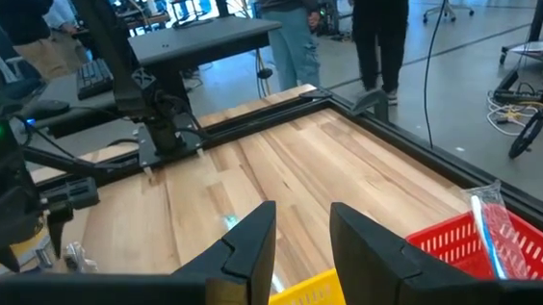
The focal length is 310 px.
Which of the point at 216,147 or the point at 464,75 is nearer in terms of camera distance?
the point at 216,147

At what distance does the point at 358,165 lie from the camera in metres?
0.511

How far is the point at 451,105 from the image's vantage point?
2.371 meters

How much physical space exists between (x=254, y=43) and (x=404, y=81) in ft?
7.703

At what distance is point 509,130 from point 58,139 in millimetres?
2380

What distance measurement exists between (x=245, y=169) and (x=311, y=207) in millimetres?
166

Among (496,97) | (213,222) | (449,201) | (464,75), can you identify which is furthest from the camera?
(464,75)

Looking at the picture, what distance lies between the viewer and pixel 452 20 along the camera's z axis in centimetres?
445.8

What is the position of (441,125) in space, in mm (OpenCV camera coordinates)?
(1197, -190, 2158)

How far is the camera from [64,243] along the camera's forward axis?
482mm

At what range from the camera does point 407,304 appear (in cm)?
6.3

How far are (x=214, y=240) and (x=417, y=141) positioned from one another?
1.174ft

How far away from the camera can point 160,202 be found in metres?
0.528

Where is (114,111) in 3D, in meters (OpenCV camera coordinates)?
(-0.442, -0.116, 0.886)

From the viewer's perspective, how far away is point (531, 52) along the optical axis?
8.406 ft

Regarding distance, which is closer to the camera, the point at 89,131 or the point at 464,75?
the point at 89,131

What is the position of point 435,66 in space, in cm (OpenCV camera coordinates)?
(165.2, -86.2, 309.4)

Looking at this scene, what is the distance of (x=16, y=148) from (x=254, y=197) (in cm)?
30.3

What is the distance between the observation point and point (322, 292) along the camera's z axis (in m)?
0.286

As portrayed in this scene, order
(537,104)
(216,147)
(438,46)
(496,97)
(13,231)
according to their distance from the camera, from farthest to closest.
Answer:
(438,46), (496,97), (537,104), (216,147), (13,231)

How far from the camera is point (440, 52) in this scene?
134.46 inches

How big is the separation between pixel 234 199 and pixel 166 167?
0.674 feet

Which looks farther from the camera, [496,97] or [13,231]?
[496,97]
